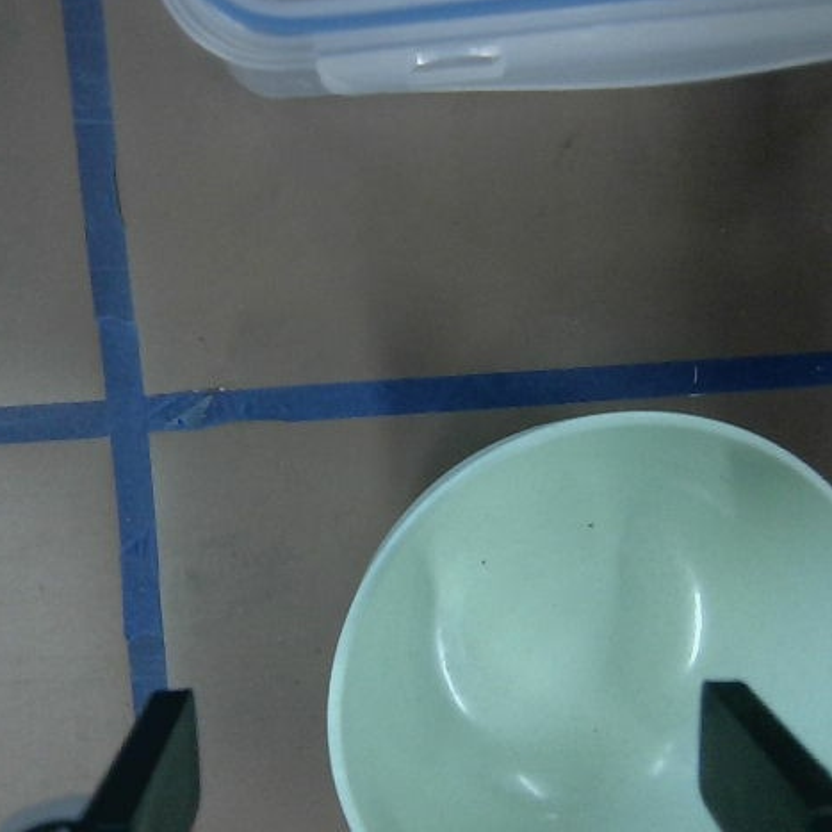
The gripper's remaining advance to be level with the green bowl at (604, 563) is 8 cm.
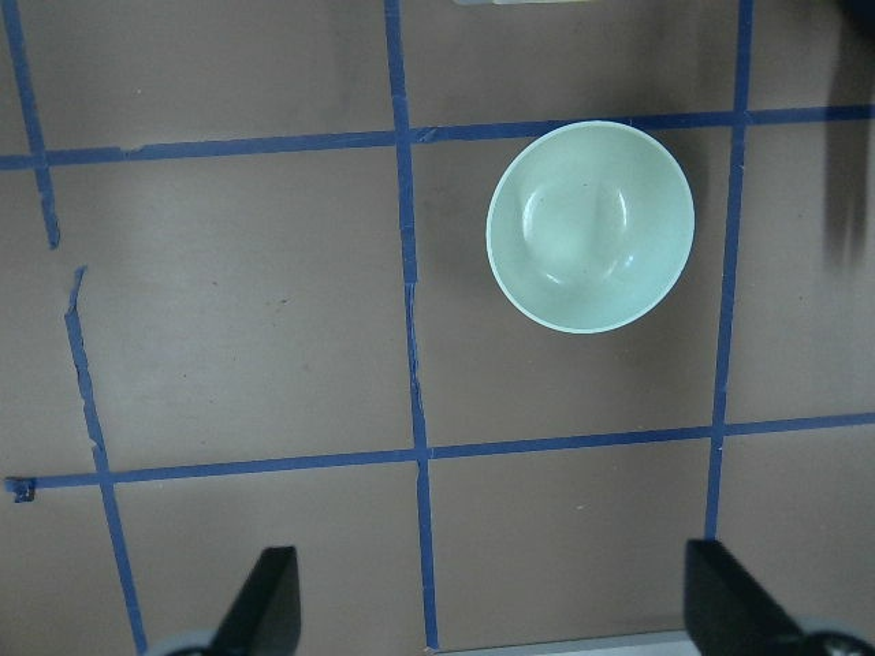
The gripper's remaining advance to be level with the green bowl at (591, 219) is 31 cm.
